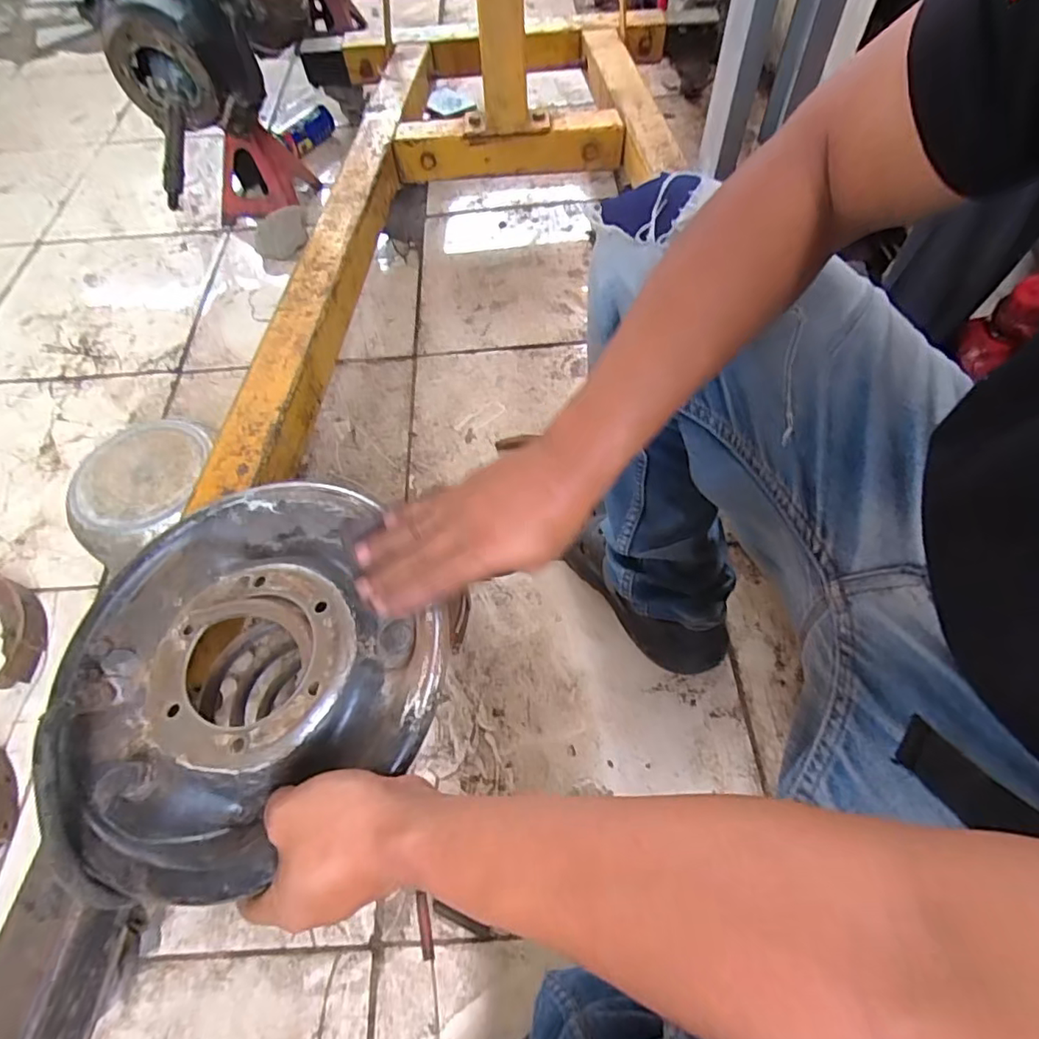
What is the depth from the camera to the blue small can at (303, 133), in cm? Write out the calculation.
Edges: (287, 147), (332, 115)
True size parallel to the image plane ≈ 12.8 cm
Size in pixels = √((332 − 287)² + (147 − 115)²) = 55 px
Focal length ≈ 560 px
Distance from the camera = focal length × true size / size in pixels = 560 × 12.8 / 55 = 130.3 cm
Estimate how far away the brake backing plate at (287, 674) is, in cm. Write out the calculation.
Edges: (249, 488), (249, 897)
True size parallel to the image plane ≈ 27.2 cm
Size in pixels = 897 − 488 = 409 px
Distance from the camera = focal length × true size / size in pixels = 560 × 27.2 / 409 = 37.2 cm
